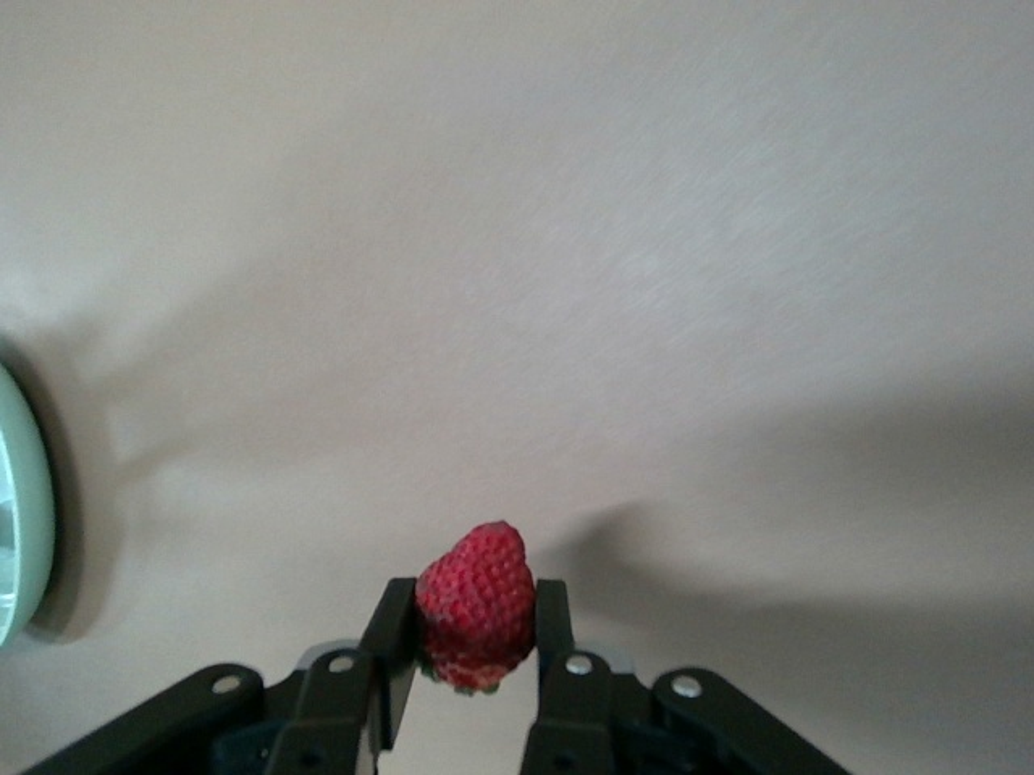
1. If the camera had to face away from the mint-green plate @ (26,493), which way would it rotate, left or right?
right
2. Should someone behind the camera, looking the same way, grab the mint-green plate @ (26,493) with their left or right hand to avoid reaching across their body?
left
